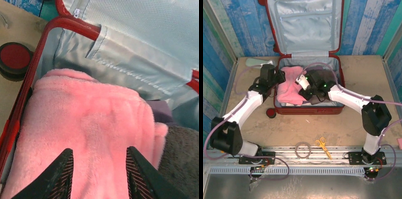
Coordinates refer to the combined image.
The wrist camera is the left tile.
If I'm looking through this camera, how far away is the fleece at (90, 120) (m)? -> 0.202 m
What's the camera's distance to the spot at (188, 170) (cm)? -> 24.8 cm
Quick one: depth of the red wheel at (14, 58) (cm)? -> 26.8 cm
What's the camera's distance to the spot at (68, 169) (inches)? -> 3.1 in
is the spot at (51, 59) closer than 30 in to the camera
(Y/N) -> Y
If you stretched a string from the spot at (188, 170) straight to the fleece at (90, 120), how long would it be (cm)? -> 17.7 cm
